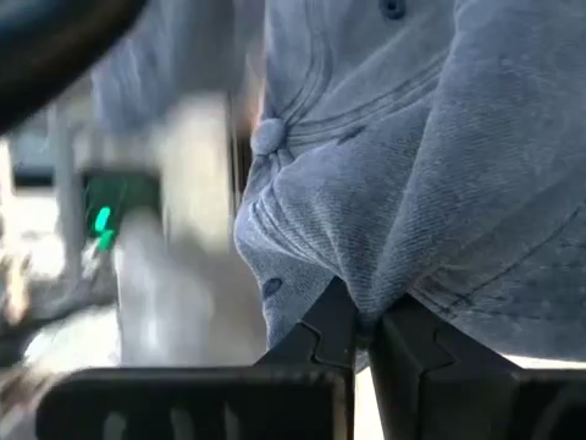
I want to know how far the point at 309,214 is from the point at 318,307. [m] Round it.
Roughly 0.03 m.
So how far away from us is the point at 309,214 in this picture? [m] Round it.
It's roughly 0.11 m from the lens.
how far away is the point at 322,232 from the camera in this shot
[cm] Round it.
Estimated at 10 cm.
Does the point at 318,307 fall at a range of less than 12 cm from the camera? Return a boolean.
true
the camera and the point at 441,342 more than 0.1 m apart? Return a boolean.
false
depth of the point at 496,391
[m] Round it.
It's 0.04 m away.
